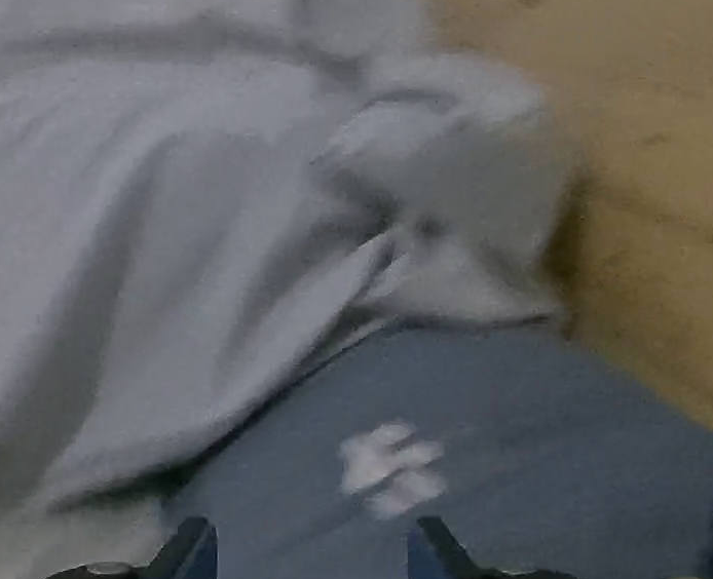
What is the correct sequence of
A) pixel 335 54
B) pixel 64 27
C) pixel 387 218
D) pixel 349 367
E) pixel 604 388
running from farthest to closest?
pixel 335 54 > pixel 64 27 > pixel 387 218 > pixel 349 367 > pixel 604 388

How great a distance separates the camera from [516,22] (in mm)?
794

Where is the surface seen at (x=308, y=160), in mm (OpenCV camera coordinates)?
(-33, -91, 539)

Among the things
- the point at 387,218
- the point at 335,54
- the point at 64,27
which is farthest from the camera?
the point at 335,54

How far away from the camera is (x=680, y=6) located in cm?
61.0

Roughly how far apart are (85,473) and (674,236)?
1.605 ft

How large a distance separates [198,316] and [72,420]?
0.104m

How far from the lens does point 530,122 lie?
0.578m

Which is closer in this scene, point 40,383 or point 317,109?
point 40,383

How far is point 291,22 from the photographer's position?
0.775 meters

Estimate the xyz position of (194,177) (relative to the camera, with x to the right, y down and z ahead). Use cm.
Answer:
(-10.9, -7.7, 51.1)

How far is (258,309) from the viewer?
49.2 cm

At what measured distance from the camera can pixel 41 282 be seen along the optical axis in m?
0.462

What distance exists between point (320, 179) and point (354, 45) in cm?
31.6

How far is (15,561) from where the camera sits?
340 mm

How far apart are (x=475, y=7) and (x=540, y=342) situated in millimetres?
526

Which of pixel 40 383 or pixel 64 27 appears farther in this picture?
pixel 64 27

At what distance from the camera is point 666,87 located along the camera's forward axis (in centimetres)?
62.2

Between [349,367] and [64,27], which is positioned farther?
[64,27]

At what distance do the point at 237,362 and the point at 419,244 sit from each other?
0.150 metres

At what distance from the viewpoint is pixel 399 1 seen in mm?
830

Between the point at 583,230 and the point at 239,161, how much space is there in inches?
13.35

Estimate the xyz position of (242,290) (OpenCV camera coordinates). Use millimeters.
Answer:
(-73, 0, 492)
